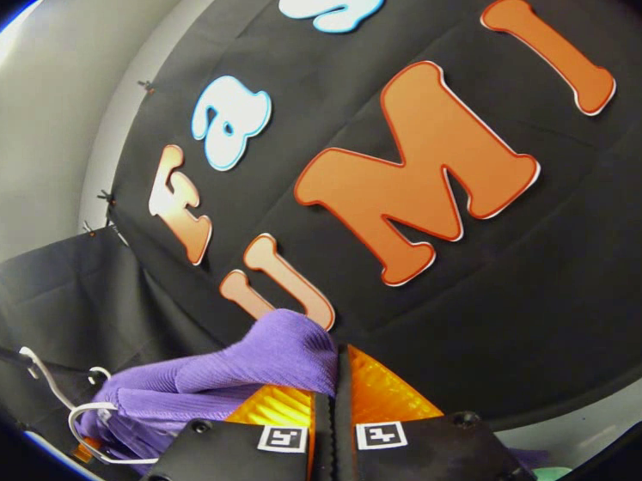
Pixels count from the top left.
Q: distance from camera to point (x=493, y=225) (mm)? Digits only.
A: 428
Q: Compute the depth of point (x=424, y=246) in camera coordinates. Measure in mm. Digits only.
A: 485
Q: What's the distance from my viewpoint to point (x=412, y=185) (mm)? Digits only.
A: 464
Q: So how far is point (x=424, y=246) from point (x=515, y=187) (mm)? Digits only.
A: 214
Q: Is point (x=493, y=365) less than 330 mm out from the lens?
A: Nope
